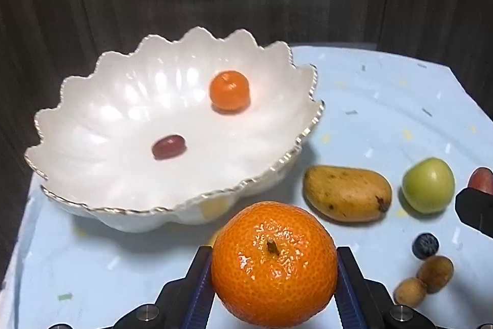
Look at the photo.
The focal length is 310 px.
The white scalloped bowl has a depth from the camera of 29 centimeters.
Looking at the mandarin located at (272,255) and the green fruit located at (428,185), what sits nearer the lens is the mandarin.
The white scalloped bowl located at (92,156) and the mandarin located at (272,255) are 27 centimeters apart.
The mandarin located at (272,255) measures 4 centimeters across.
